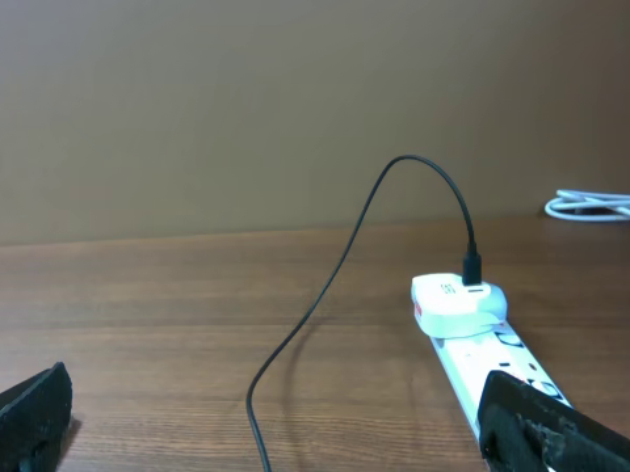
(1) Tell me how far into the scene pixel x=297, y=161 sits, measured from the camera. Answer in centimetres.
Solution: About 60 cm
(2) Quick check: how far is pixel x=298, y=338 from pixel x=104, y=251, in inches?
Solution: About 15 in
